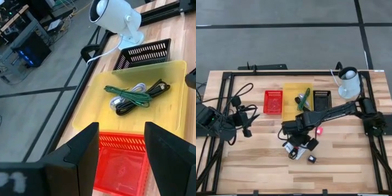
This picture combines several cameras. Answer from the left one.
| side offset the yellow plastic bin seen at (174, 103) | right 14.3 centimeters |
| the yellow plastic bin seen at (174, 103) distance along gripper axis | 28.2 centimeters |
